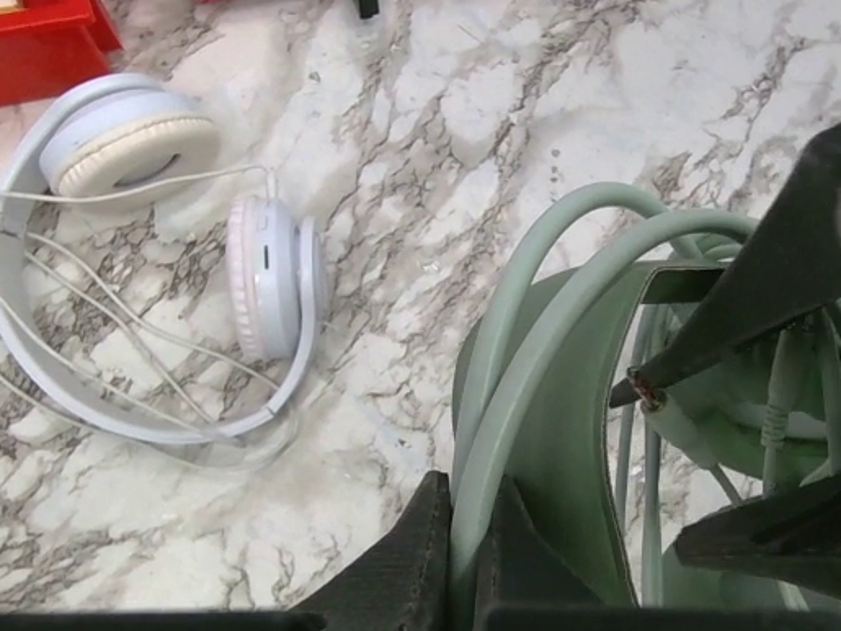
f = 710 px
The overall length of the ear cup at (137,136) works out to 9 centimetres.
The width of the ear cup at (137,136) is 5 centimetres.
